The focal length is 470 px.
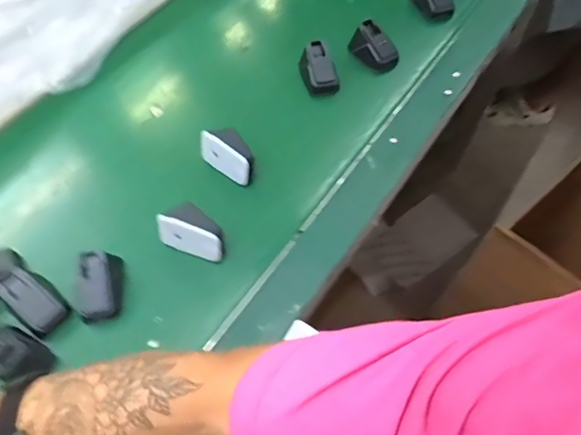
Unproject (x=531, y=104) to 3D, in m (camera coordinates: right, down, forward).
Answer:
(0.749, -0.353, 1.486)

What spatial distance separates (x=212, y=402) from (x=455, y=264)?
2.955 feet

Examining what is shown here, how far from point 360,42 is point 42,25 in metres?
0.441

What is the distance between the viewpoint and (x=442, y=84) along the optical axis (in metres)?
0.602

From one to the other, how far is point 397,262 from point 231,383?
984 mm

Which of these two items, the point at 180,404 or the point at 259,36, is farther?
the point at 259,36

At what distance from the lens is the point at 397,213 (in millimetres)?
1283

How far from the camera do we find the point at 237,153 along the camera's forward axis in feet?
1.671

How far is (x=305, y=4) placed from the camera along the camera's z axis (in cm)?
107.8

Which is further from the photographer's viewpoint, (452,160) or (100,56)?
(452,160)

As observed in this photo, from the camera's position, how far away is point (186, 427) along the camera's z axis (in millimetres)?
292

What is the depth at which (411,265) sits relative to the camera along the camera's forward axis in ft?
4.045

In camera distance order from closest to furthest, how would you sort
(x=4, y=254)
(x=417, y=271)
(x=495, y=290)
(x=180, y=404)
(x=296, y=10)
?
(x=180, y=404)
(x=4, y=254)
(x=495, y=290)
(x=296, y=10)
(x=417, y=271)

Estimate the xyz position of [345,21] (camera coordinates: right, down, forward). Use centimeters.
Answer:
(11.9, -42.5, 101.7)

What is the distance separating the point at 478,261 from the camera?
723 millimetres

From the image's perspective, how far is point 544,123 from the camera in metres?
1.454

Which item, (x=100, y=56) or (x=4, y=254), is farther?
(x=100, y=56)

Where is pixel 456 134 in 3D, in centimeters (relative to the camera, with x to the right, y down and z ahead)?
(42.0, -21.2, 120.7)

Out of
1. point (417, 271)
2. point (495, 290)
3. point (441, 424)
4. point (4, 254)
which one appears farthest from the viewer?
point (417, 271)

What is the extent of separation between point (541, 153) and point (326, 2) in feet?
2.210

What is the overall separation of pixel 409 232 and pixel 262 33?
69.8 cm

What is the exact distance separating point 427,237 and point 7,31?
115.4cm

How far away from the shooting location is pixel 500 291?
73.7 cm
